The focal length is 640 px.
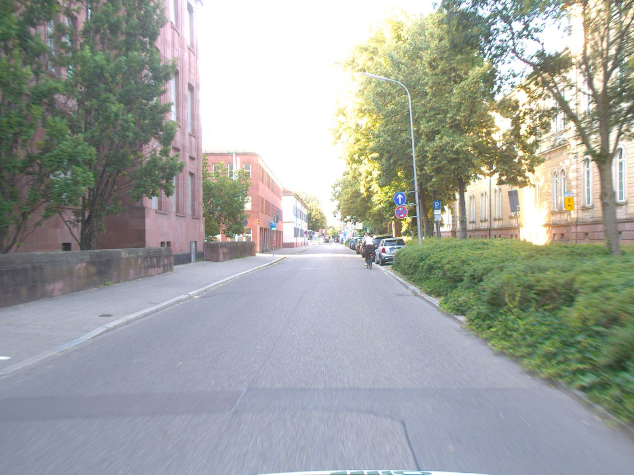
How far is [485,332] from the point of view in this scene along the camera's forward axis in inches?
391

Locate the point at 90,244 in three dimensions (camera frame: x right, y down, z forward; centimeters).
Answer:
(-734, 20, 2116)

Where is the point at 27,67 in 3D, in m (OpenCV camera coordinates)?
(-6.59, -3.70, 14.88)

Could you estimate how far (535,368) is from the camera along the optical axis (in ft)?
23.3

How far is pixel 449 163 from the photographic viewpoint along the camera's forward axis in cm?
3078

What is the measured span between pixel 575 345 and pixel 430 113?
27846 mm

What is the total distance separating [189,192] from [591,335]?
29413 millimetres

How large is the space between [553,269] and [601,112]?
3.87 meters

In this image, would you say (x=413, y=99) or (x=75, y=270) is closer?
(x=75, y=270)

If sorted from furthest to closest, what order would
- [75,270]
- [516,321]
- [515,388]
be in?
[75,270]
[516,321]
[515,388]

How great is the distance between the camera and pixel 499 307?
9.87 metres

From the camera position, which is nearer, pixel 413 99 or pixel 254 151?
pixel 413 99

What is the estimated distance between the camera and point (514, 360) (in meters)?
7.80

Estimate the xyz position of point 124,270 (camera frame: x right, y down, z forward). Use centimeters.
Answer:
(-611, 102, 2068)

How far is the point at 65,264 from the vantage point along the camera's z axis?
53.5ft

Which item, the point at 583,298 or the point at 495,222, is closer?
the point at 583,298

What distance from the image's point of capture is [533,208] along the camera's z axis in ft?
197

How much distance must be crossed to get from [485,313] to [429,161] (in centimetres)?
2116

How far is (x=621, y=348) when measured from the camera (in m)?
5.38

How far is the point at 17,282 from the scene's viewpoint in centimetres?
1381

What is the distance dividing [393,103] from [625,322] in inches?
1324

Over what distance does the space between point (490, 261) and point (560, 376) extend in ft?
27.5

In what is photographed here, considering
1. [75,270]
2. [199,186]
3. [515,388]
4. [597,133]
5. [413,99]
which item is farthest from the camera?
[413,99]
